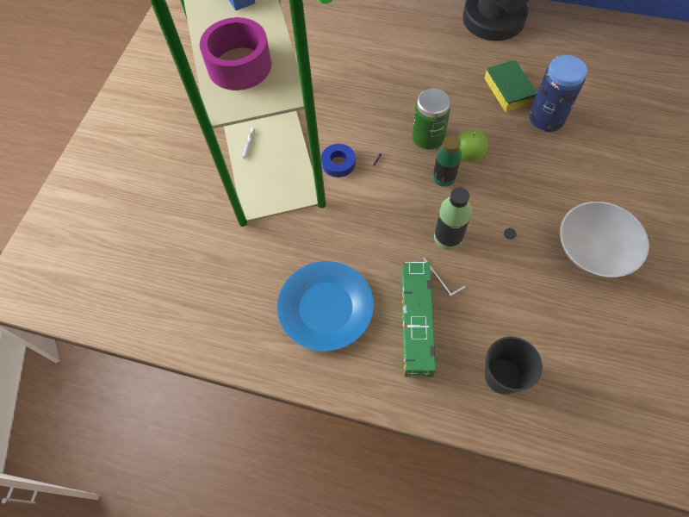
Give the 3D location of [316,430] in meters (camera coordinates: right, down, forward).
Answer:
(-0.083, 0.507, 1.660)

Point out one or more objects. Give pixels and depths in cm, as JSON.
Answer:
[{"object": "plate", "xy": [325, 306], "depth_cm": 96.5}, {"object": "cup", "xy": [512, 365], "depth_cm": 90.9}, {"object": "jar", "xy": [557, 93], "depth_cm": 102.3}]

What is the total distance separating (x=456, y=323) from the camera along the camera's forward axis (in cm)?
94.8

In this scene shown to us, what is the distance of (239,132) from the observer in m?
1.138

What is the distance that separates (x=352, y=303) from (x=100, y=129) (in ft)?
2.134

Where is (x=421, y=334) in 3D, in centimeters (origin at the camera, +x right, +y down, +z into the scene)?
(12.3, 12.2, 90.1)

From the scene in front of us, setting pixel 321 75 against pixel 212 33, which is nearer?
pixel 212 33

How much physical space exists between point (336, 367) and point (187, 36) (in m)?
0.838

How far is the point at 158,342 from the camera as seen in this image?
95.0cm

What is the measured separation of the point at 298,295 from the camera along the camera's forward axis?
97.3cm

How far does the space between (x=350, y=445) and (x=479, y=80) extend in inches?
41.60

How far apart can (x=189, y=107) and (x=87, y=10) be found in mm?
1740

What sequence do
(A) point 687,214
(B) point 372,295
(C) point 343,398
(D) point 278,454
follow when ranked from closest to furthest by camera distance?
(C) point 343,398, (B) point 372,295, (A) point 687,214, (D) point 278,454

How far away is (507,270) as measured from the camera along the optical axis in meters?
0.988

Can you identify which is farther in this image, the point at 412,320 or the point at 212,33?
the point at 412,320

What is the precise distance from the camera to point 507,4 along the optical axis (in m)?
1.142

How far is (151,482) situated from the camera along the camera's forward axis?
5.281ft

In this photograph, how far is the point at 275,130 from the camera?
113.7 cm
